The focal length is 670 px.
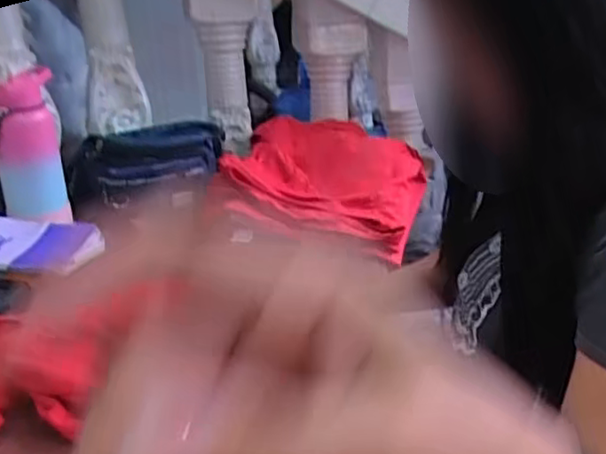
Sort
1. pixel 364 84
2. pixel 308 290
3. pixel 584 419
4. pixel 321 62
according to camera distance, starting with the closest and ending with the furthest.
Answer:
pixel 308 290
pixel 584 419
pixel 321 62
pixel 364 84

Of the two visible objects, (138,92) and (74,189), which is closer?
(74,189)

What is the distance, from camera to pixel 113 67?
51.11 inches

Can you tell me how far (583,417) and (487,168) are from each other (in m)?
0.220

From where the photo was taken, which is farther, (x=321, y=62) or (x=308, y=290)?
(x=321, y=62)

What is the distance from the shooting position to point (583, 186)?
23.24 inches

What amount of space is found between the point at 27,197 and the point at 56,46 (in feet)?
1.605

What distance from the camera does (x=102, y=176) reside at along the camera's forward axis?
1.132m

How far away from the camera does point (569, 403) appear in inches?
19.61

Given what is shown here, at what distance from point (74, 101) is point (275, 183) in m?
0.495

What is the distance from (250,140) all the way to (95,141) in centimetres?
37.0

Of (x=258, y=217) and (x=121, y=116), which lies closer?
(x=258, y=217)

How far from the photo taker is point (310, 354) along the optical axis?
15.4 cm

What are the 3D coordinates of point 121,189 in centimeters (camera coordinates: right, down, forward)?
(-30.1, -6.3, 113.4)

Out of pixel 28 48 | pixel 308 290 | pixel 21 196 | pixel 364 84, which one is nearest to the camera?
pixel 308 290

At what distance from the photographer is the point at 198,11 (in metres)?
1.359

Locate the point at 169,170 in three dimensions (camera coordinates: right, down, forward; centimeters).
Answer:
(-22.4, -9.5, 114.3)

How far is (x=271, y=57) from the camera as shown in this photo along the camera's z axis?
8.639 ft

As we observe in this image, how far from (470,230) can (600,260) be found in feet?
0.715

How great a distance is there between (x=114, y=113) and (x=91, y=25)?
0.167 m

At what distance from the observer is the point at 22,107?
1049 mm

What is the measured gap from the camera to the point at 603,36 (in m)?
0.484

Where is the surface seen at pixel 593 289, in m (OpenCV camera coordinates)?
(0.229, 0.049, 0.518)
